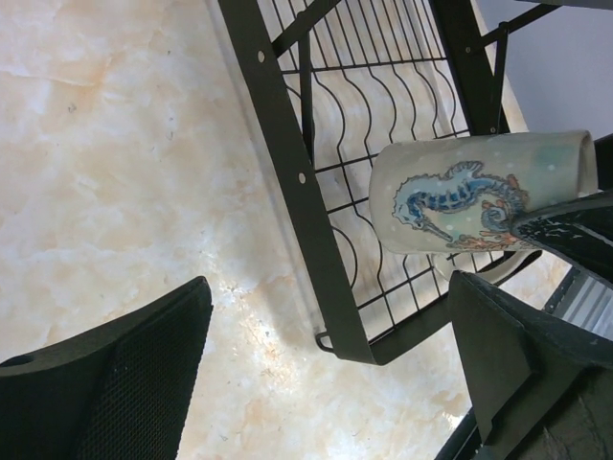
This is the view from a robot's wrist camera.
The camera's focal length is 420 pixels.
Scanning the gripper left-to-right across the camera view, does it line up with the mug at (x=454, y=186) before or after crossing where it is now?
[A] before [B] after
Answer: [B]
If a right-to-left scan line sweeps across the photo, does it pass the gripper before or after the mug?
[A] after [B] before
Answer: [A]
